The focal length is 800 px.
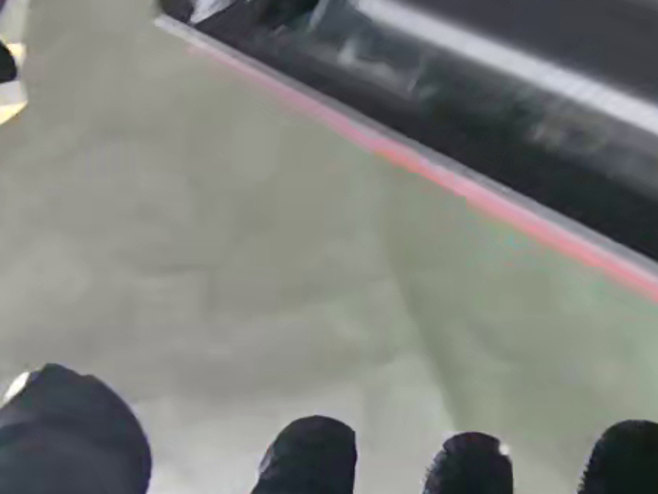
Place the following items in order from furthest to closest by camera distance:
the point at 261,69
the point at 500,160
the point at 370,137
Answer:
1. the point at 261,69
2. the point at 370,137
3. the point at 500,160

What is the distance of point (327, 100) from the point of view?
0.278 metres

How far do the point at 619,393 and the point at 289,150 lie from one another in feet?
1.235

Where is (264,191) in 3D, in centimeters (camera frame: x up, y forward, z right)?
(5.2, 78.3, -5.9)

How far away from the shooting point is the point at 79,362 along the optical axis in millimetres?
862

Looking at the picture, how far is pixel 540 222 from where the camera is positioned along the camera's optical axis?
8.75 inches

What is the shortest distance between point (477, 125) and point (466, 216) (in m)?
0.439

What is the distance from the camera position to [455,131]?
0.805 feet

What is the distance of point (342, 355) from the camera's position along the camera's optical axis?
2.343 ft

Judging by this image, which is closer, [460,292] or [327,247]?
[460,292]

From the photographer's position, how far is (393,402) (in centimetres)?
68.4

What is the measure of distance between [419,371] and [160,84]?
416mm

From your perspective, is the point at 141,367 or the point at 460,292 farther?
the point at 141,367

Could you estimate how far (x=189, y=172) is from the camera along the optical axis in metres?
0.831

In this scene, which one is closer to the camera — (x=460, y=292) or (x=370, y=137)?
(x=370, y=137)

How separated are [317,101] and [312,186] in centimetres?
47.3

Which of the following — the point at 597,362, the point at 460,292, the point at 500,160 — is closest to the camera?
the point at 500,160

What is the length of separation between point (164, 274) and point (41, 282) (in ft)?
0.546

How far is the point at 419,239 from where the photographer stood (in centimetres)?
69.4

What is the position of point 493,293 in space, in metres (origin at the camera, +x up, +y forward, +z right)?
(-0.039, 0.655, 0.137)

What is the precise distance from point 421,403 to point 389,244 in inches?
5.62

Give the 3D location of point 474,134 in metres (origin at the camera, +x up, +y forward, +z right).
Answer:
(0.034, 0.242, 0.044)

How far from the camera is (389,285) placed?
27.61 inches
